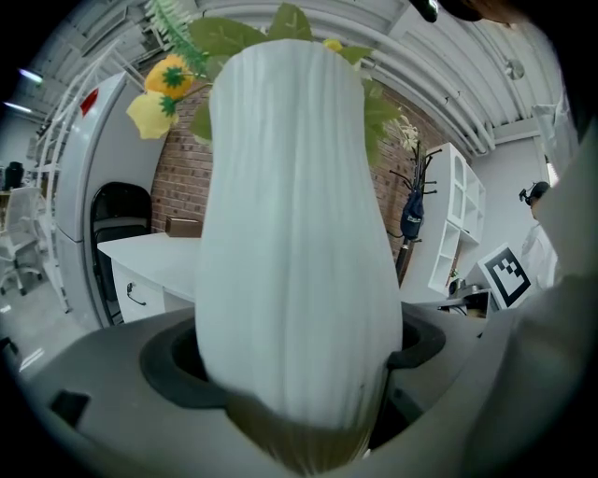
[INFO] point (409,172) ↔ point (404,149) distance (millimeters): 211
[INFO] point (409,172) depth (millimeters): 1002
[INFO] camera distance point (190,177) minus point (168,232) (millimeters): 174
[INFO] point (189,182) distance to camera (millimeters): 798
